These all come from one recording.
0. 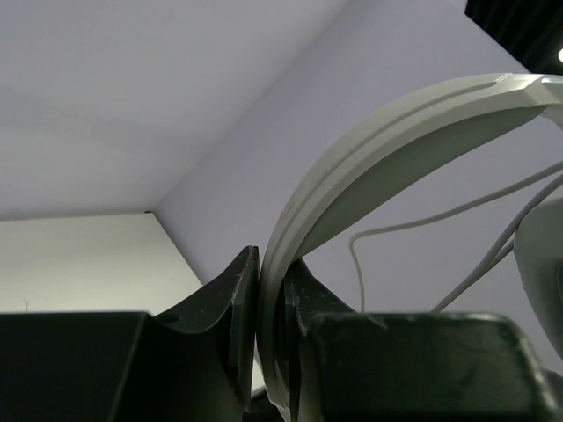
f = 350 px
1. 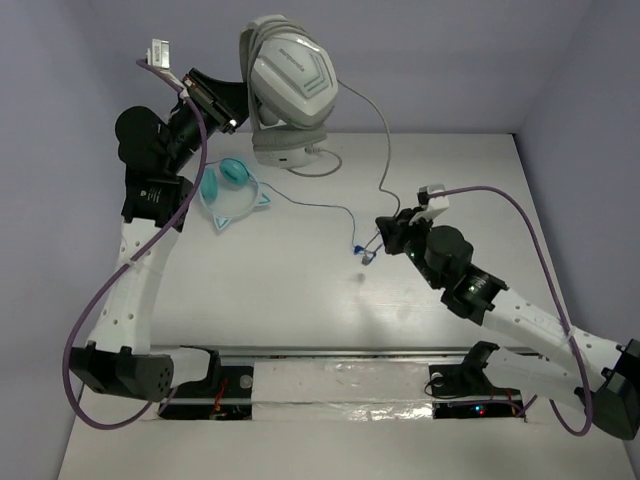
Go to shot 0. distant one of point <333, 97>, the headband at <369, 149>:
Point <333, 97>
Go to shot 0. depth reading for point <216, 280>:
10.4 centimeters
